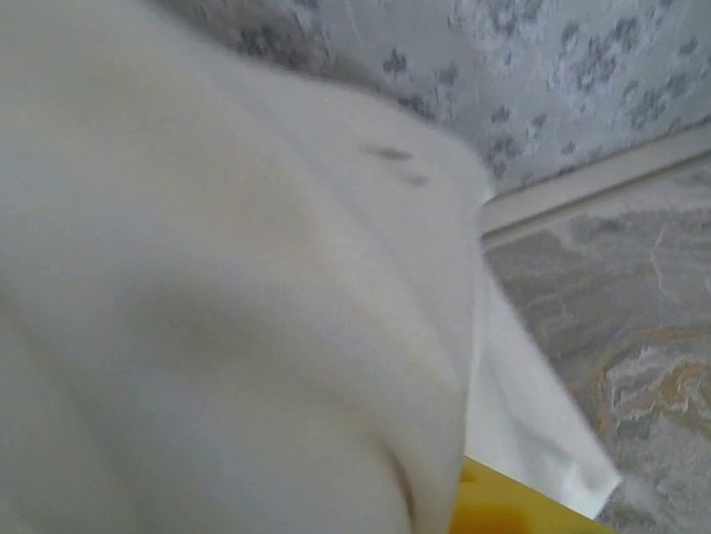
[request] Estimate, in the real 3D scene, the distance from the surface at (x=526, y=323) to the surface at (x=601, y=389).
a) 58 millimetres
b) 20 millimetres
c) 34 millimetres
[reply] a) 58 millimetres
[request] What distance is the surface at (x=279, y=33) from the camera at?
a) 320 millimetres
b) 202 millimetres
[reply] b) 202 millimetres
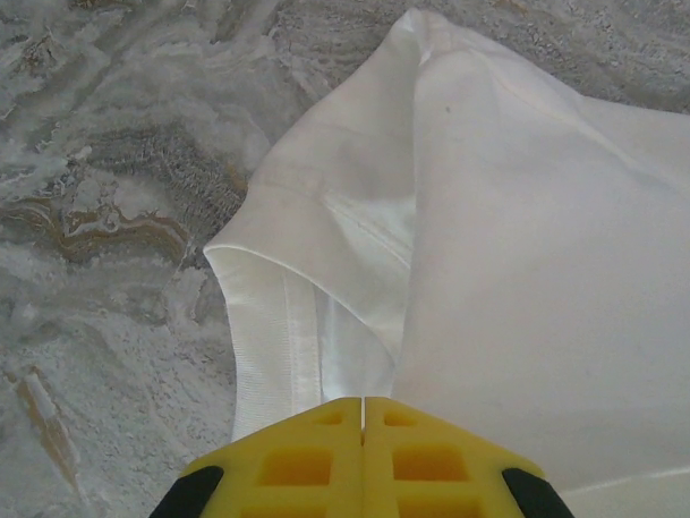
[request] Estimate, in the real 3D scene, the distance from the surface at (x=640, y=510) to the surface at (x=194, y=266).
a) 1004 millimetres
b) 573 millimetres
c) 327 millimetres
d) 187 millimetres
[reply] d) 187 millimetres
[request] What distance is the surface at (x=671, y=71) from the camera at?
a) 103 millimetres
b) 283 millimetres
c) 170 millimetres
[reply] c) 170 millimetres
